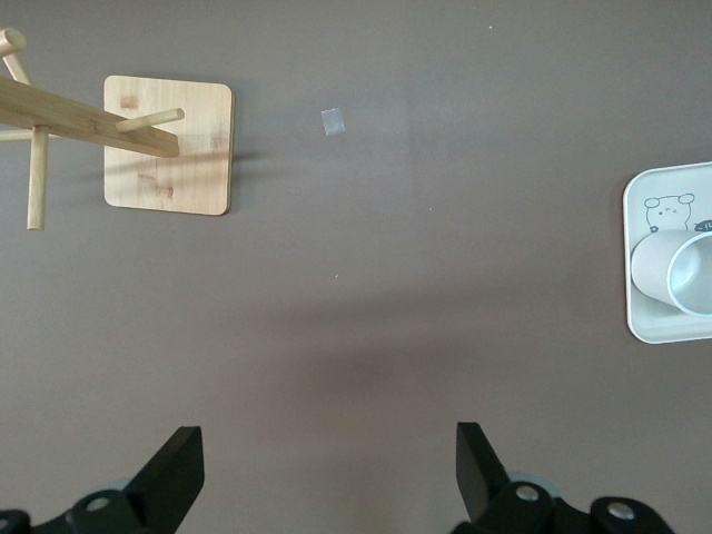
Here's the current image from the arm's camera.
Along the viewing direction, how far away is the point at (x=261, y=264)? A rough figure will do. approximately 56 centimetres
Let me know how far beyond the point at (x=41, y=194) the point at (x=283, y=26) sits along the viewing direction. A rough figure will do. approximately 20 centimetres
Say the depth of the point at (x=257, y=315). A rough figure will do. approximately 57 centimetres
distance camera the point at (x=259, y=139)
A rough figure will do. approximately 54 centimetres
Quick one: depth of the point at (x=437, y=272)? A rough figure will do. approximately 55 centimetres
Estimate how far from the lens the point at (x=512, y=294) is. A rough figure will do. approximately 55 centimetres
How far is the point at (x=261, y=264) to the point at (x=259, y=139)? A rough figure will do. approximately 16 centimetres
